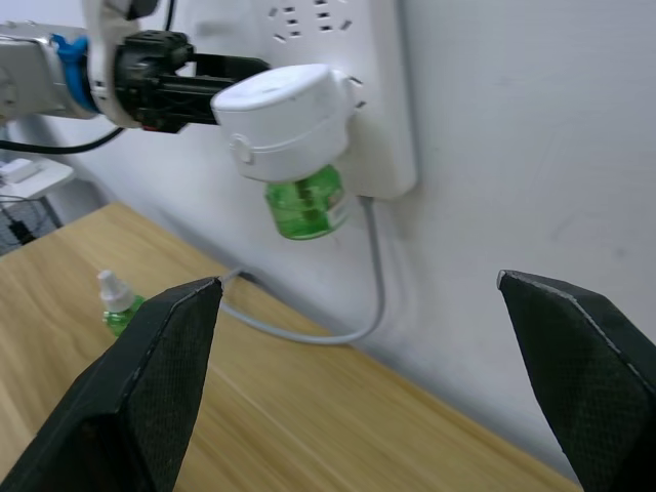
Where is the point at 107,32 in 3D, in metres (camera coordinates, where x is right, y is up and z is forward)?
(-0.129, 0.122, 0.230)

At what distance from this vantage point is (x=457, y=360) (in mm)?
330

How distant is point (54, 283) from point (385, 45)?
505mm

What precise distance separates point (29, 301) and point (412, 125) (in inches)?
19.63

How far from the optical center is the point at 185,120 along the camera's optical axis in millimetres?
247

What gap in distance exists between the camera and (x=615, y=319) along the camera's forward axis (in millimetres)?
70

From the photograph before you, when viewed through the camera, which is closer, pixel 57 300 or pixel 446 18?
pixel 446 18

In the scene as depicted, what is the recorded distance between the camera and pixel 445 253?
0.273 meters

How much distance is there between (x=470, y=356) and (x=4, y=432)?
0.407 m

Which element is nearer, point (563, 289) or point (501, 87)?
point (563, 289)

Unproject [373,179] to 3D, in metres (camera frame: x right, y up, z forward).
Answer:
(0.026, 0.037, 0.236)

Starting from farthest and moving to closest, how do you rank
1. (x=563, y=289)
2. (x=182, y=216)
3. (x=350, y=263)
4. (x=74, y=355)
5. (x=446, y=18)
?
1. (x=182, y=216)
2. (x=74, y=355)
3. (x=350, y=263)
4. (x=446, y=18)
5. (x=563, y=289)

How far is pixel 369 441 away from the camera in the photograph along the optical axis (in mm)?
300

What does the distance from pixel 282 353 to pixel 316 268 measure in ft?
0.274

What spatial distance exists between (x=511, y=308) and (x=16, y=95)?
0.305 meters

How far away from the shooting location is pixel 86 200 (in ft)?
2.750

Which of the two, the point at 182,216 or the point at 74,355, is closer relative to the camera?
the point at 74,355

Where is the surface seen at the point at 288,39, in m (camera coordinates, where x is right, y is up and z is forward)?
(-0.021, 0.107, 0.211)

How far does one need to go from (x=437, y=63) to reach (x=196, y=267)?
36.0cm

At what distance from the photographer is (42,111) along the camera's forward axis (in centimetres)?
26.1

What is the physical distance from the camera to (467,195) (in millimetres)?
236

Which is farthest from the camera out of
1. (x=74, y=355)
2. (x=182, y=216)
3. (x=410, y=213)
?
(x=182, y=216)

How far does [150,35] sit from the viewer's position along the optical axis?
0.797 feet
